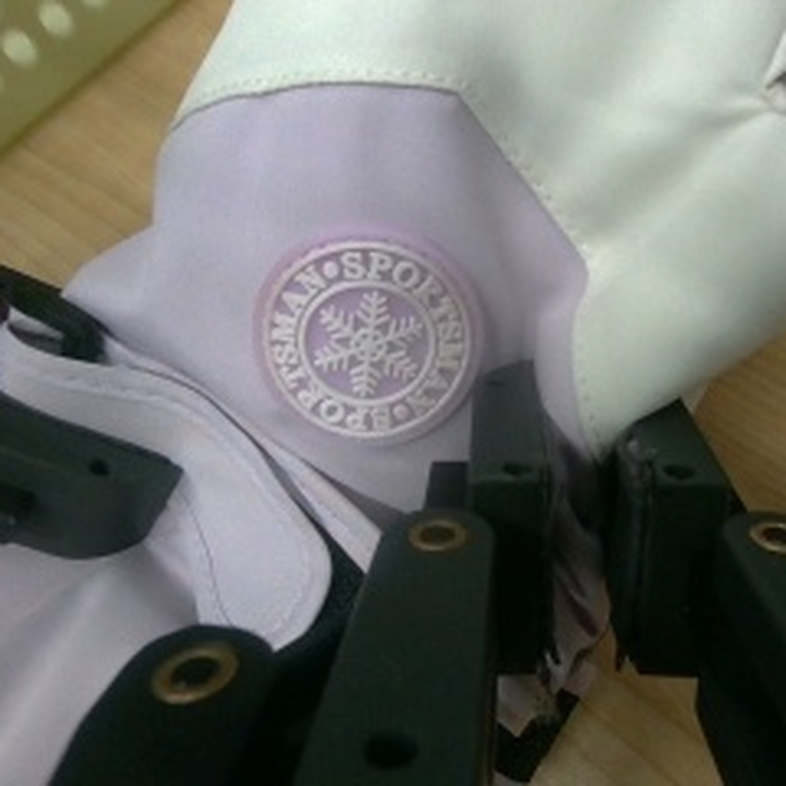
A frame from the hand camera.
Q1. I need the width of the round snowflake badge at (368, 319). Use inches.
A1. 1.0 in

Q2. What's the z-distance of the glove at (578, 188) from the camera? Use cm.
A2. 8.6 cm

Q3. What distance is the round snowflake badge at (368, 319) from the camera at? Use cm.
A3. 8.6 cm

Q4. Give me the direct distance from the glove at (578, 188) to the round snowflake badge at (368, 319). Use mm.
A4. 30 mm

